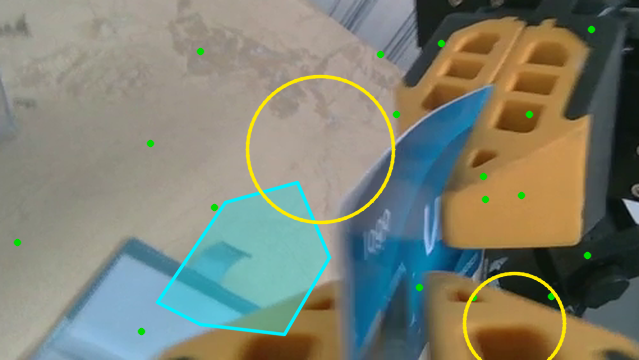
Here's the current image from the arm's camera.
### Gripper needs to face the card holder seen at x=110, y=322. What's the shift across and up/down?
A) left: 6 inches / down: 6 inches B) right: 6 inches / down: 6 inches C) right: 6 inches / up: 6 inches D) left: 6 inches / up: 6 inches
A

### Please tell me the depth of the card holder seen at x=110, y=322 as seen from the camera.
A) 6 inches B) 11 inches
B

